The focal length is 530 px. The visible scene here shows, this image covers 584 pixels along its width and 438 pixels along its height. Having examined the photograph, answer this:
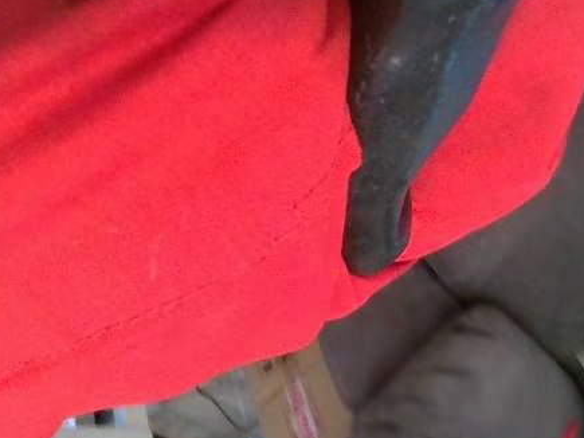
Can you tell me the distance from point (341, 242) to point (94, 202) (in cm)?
3.9

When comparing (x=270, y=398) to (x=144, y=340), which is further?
(x=270, y=398)

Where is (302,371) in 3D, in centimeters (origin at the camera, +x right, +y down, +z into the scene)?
(2.1, 31.2, 106.6)

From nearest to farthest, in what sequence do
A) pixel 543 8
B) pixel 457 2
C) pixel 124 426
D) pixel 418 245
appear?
pixel 457 2
pixel 543 8
pixel 418 245
pixel 124 426

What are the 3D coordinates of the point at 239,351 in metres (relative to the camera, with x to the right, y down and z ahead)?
(-0.009, 0.023, 0.089)

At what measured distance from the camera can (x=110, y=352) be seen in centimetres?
7.3

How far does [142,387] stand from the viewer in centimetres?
8.5

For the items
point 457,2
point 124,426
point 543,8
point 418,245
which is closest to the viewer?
point 457,2

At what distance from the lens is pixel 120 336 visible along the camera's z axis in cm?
7.0

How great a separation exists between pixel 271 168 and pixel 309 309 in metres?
0.035

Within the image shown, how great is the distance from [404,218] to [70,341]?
5.3cm

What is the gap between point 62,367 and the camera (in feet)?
0.235

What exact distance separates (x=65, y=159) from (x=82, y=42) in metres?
0.012

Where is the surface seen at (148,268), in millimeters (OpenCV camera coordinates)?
(-18, 6, 64)

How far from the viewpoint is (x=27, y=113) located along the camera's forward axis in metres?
0.055

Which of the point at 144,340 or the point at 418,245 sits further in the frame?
the point at 418,245

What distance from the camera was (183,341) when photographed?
77 mm

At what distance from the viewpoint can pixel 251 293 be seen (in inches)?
2.97

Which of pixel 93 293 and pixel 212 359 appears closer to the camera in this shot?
pixel 93 293

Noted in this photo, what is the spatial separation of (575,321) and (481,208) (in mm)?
864

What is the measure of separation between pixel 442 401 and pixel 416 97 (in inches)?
27.32

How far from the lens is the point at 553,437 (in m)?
0.868

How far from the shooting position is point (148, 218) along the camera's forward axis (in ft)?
0.199
